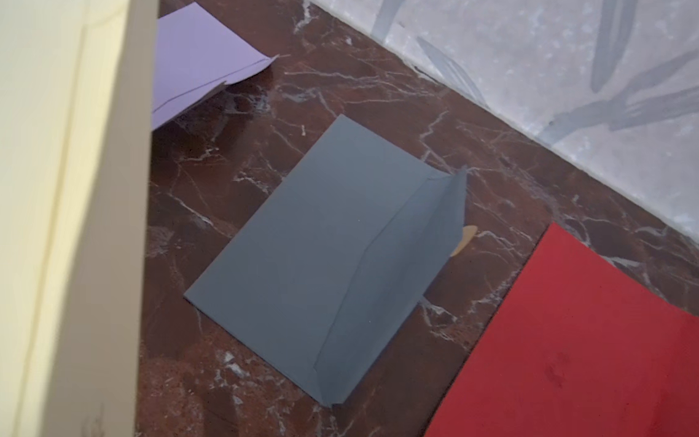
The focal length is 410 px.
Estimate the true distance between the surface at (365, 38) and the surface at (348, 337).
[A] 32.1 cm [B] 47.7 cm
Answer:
A
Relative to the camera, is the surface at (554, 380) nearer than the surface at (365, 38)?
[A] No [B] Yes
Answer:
B
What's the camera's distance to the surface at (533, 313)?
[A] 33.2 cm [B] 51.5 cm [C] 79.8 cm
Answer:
A
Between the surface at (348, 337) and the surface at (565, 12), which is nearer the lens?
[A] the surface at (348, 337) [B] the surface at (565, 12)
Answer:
A
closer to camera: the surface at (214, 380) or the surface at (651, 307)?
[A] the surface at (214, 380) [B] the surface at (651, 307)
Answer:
A
